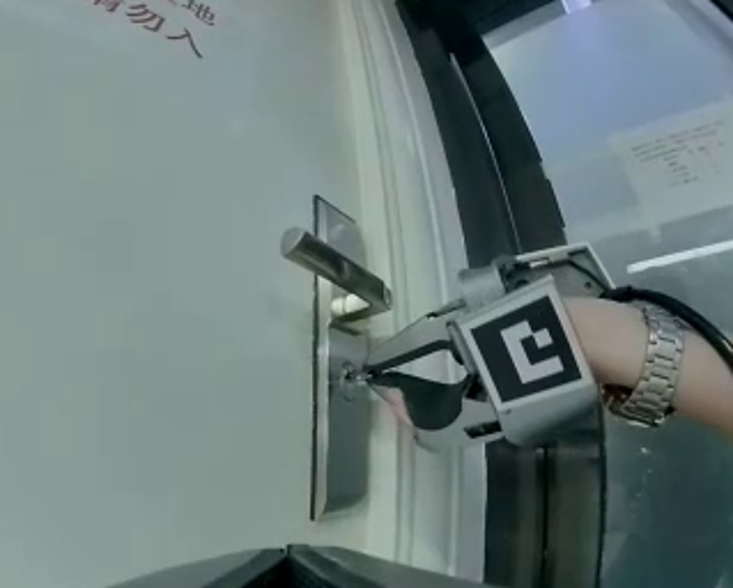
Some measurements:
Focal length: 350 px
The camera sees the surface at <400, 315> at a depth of 397 mm.
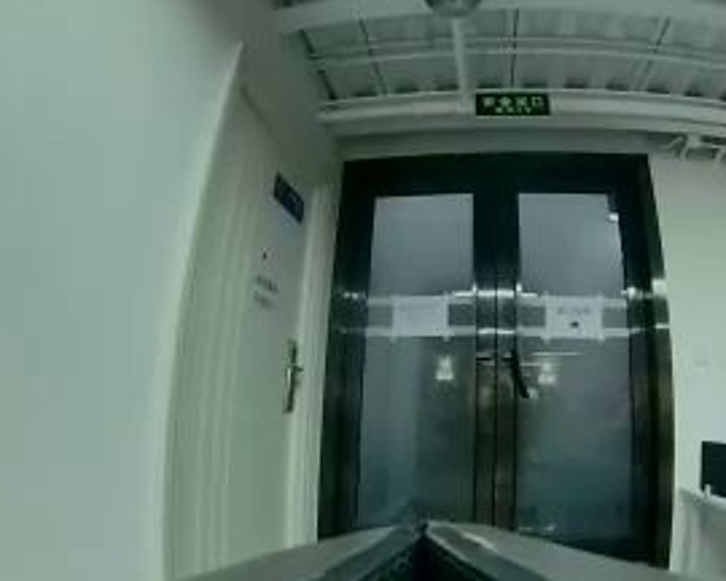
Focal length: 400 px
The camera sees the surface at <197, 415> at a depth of 1230 mm.
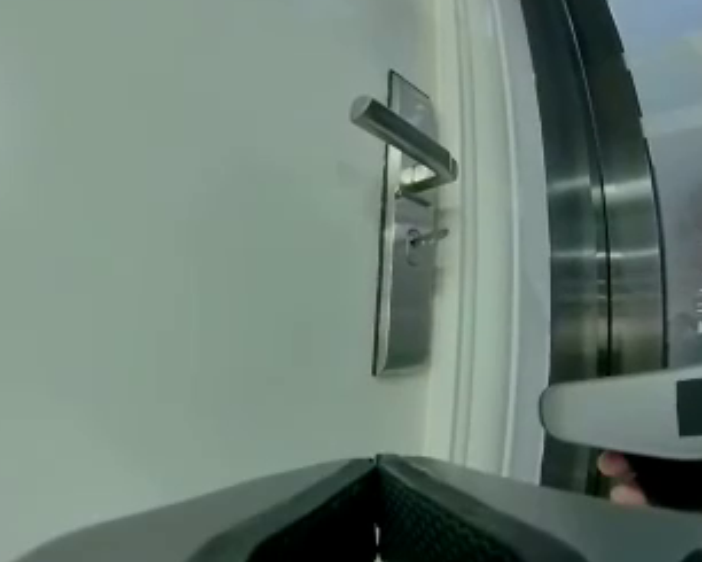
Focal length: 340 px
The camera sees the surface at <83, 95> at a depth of 176 mm.
